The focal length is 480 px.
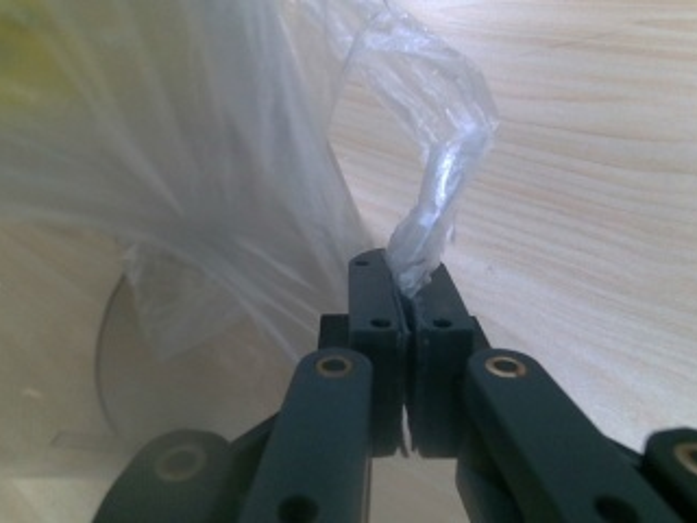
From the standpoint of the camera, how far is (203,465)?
56 mm

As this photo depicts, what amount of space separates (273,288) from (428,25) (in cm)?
17.5

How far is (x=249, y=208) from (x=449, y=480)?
12.8 cm

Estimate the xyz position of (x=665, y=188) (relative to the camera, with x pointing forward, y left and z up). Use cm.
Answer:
(17.8, -12.0, 2.8)

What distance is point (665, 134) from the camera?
0.19 metres

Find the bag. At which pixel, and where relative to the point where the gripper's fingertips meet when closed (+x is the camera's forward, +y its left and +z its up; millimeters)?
(430, 205), offset (24, -14, 22)

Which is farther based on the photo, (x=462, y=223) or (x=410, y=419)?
(x=462, y=223)

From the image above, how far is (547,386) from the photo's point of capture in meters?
0.07

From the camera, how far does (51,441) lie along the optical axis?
8.09 inches

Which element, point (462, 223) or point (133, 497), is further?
point (462, 223)

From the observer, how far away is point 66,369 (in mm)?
217

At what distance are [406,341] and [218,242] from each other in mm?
136

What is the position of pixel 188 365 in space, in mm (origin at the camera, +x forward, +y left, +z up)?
(199, 67, -43)

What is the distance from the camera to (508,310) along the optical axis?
17.5 centimetres

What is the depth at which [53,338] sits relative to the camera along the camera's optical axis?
0.742ft

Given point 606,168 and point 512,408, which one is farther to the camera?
point 606,168

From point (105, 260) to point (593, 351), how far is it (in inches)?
8.80

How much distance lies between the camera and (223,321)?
0.20m
